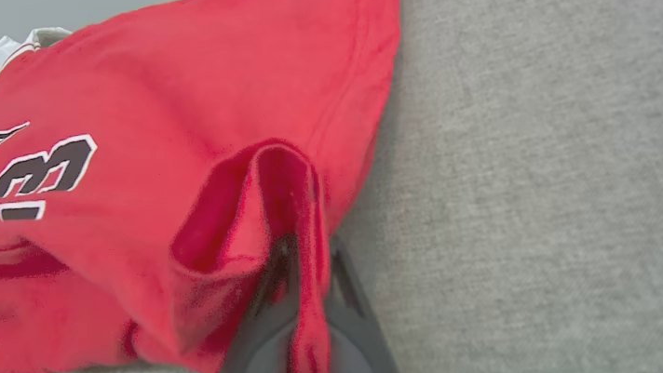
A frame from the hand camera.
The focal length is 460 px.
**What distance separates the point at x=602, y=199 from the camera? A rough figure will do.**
The point at x=602, y=199 sits about 11 centimetres away.

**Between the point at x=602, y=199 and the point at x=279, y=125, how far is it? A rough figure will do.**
10 centimetres

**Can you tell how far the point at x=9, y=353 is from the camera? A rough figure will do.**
Roughly 15 centimetres.

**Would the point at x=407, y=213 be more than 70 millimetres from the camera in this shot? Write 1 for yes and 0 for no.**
1

